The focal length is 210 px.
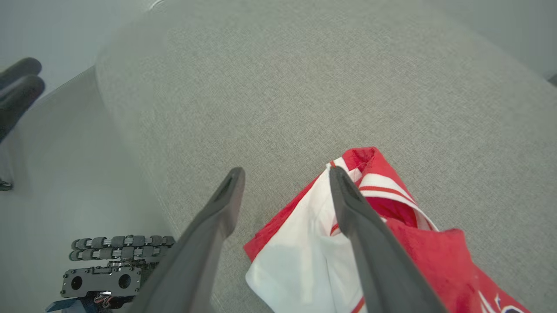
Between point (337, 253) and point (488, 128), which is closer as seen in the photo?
point (337, 253)

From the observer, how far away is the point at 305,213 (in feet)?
0.567

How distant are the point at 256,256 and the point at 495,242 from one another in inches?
8.10

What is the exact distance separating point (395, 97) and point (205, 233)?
0.250 meters

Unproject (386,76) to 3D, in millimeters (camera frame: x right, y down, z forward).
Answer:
(130, -93, 253)

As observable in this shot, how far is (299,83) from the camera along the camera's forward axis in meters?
0.258

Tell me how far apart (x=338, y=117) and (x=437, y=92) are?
12.1 centimetres

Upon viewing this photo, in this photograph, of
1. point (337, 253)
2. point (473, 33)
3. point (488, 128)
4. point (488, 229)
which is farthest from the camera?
point (473, 33)

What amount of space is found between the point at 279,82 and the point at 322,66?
5.8cm

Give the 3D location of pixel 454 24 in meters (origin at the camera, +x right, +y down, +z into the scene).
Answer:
(0.248, -0.182, 0.288)

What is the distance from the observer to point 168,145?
0.259m

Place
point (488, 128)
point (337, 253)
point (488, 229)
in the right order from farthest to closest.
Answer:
point (488, 128)
point (488, 229)
point (337, 253)

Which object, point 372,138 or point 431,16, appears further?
point 431,16

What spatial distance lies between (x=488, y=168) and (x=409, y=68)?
0.452 feet

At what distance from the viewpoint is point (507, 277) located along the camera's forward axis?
0.165 meters

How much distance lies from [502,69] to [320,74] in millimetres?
232

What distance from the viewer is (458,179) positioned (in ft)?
0.653

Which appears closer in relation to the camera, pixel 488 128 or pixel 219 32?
pixel 488 128

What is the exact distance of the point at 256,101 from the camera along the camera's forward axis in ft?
0.838

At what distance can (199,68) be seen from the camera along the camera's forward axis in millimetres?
288

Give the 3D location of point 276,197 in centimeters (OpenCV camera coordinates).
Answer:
(-0.1, 4.3, 21.2)

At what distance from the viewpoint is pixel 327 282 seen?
159 mm

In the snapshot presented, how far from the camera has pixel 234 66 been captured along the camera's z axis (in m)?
0.280
